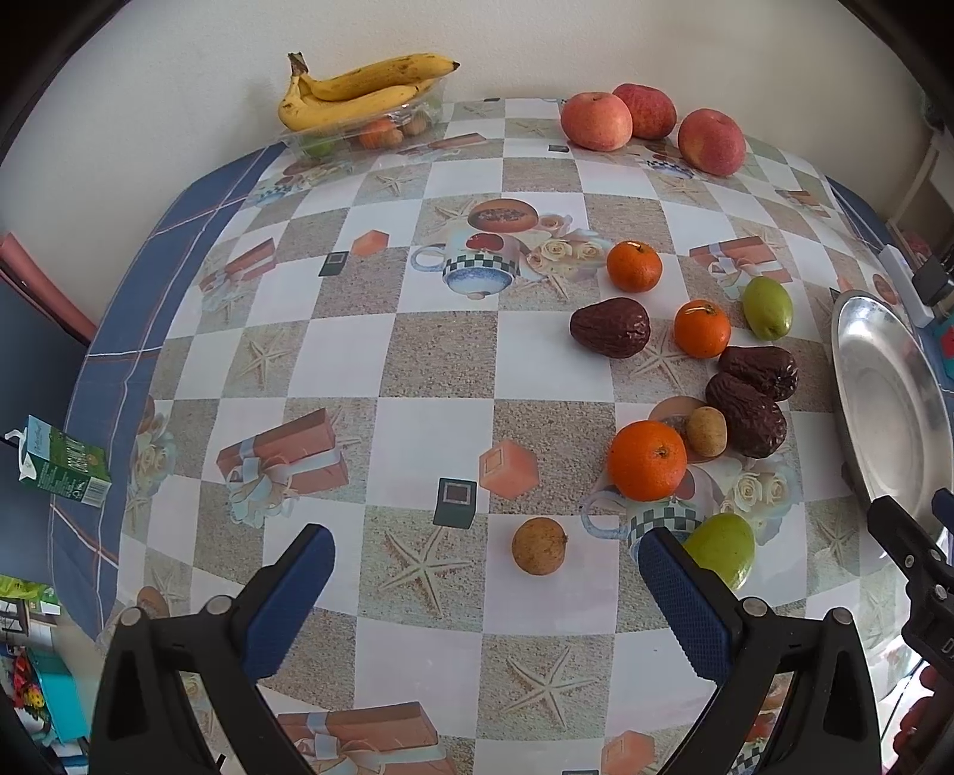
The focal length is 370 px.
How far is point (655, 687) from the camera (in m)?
0.133
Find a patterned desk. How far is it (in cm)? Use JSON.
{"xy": [430, 370], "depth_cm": 20.3}
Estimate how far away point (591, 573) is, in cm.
16.0
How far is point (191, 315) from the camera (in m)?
0.246
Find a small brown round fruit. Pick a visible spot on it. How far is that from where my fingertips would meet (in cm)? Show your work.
Where the fingertips would meet: pixel (482, 515), depth ≈ 13.1 cm
Small brown round fruit: pixel (538, 546), depth ≈ 14.4 cm
Ahead = object depth - fingertip depth = 14.4 - 13.1 = 1.3 cm
Right of the fingertips ≈ 2.3 cm
Down from the fingertips ≈ 1.8 cm
Total distance = √(ahead² + right² + down²) = √(1.3² + 2.3² + 1.8²) = 3.2 cm
